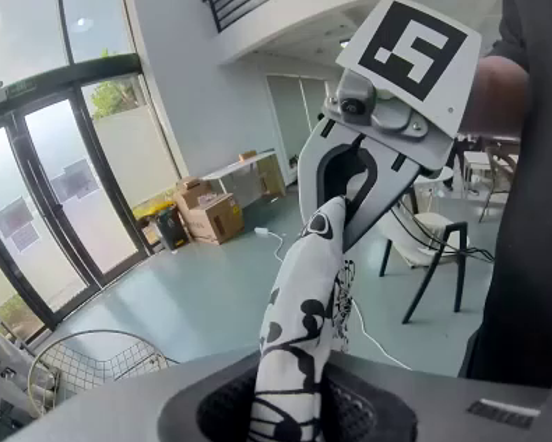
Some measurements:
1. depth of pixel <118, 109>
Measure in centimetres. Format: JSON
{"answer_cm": 171.1}
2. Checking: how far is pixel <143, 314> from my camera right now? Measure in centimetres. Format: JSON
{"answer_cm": 135.6}
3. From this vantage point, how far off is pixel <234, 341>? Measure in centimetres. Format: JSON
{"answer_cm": 102.0}
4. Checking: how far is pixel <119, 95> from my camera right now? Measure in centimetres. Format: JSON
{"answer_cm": 169.1}
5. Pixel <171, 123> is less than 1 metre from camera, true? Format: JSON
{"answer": false}
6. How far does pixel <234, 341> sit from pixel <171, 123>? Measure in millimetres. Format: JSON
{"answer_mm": 2067}
